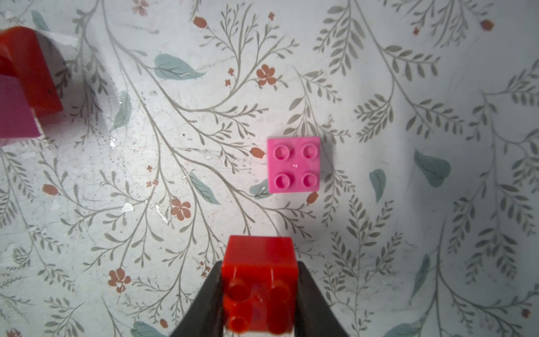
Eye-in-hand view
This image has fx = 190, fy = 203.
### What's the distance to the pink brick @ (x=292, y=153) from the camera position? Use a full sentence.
The range from the camera to the pink brick @ (x=292, y=153) is 114 mm.

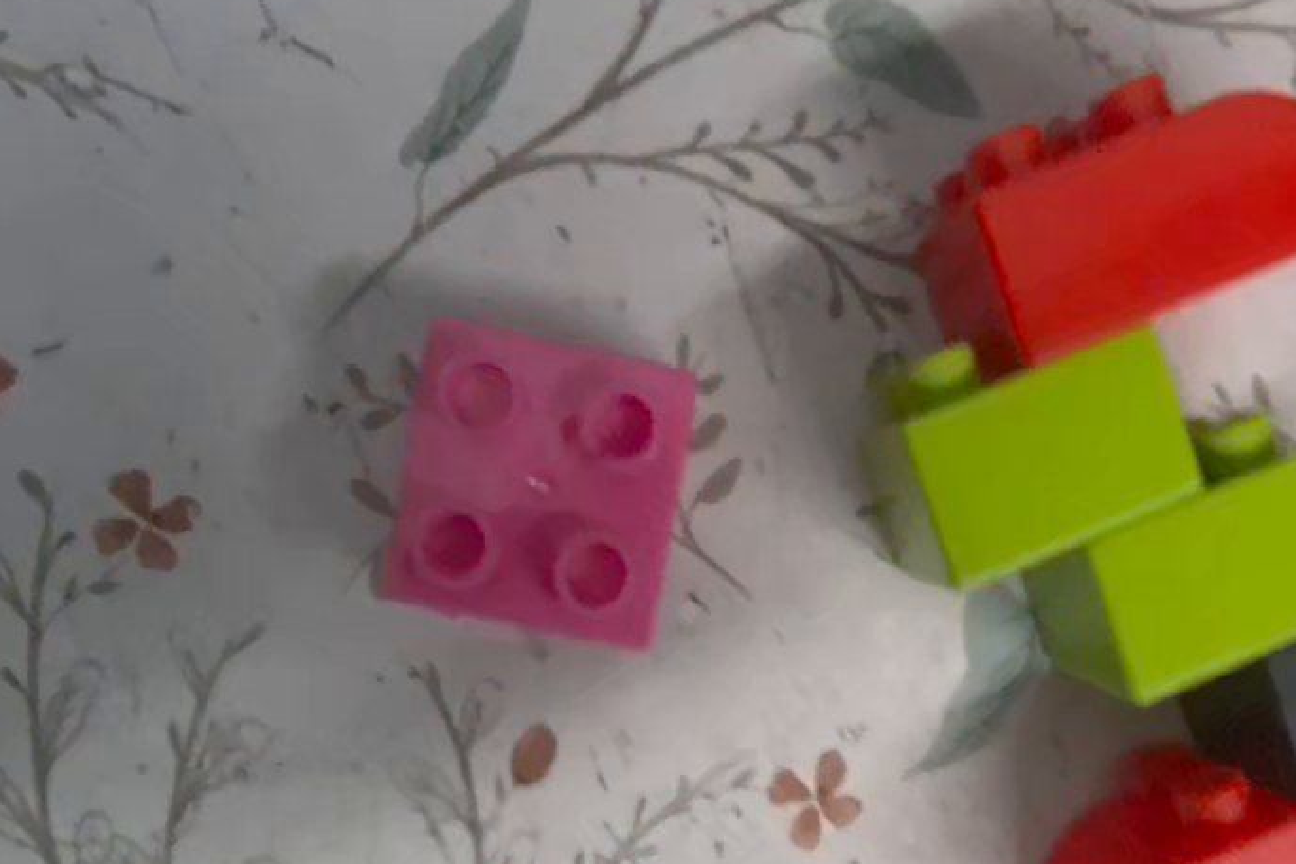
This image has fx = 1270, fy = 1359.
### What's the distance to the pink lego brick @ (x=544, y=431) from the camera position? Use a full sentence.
The range from the camera to the pink lego brick @ (x=544, y=431) is 147 mm.

